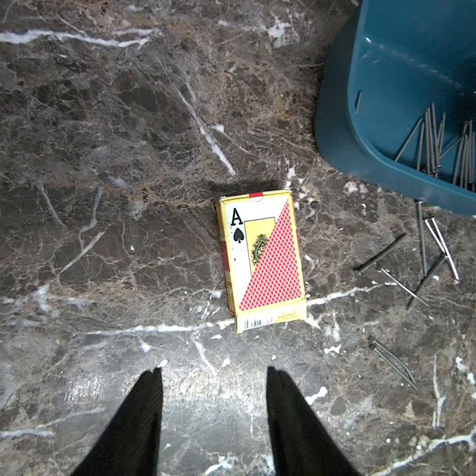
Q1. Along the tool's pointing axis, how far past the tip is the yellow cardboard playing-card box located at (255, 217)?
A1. 14.4 cm

